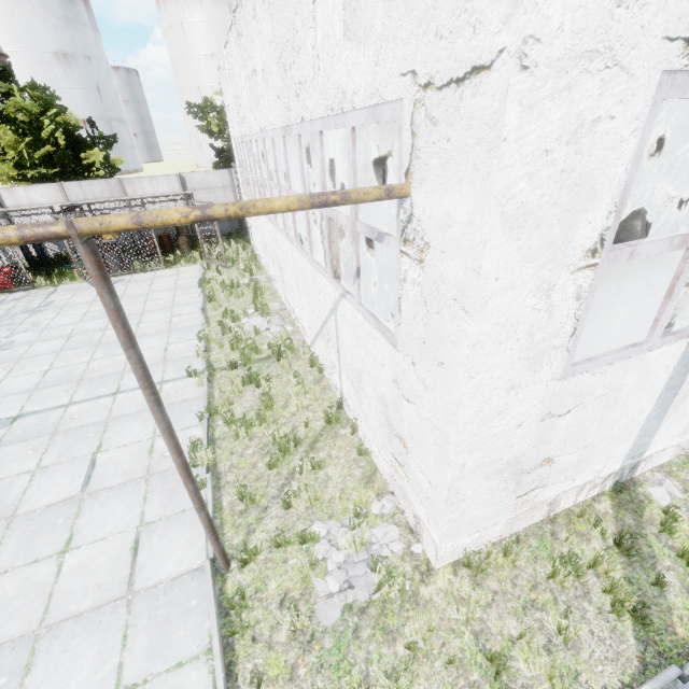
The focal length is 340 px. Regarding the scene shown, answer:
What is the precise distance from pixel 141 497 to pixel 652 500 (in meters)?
8.06

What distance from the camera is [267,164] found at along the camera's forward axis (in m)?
9.66

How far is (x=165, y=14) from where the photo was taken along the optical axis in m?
78.5

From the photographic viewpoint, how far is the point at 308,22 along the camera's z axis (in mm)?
4410

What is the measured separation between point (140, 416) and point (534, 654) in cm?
773

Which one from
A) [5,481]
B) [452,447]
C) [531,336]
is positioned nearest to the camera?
[531,336]

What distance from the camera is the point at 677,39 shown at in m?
2.14

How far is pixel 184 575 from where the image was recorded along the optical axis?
183 inches

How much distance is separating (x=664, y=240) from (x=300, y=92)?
16.8 feet

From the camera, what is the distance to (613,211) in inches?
104

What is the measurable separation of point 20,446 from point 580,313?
31.8 feet

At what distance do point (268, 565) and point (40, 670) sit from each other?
2608 millimetres

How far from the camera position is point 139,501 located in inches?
224

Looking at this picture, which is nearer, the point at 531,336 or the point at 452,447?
the point at 531,336

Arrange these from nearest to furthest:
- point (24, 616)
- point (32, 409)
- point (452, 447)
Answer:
point (452, 447) < point (24, 616) < point (32, 409)

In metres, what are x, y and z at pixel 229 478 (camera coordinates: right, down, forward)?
(-1.99, 2.32, 5.97)

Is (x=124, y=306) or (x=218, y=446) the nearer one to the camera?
(x=218, y=446)

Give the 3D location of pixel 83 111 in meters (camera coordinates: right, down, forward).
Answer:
(-58.07, -51.84, 76.62)

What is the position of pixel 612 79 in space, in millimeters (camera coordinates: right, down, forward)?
(1641, -1628, 2113)

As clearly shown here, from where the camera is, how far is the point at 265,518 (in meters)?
5.30

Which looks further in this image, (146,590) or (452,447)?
(146,590)

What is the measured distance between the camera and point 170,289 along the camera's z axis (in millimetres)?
14148

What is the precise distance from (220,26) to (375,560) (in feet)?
354
